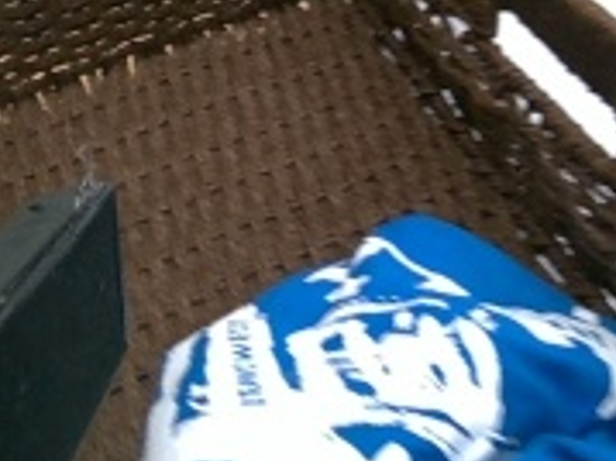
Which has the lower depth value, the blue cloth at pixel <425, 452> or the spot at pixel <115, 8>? blue cloth at pixel <425, 452>
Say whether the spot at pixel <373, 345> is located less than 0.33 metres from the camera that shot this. Yes.
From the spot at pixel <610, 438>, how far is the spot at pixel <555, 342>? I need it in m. 0.033
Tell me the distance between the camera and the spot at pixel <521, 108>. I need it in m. 0.289
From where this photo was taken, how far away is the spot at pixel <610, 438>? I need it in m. 0.227
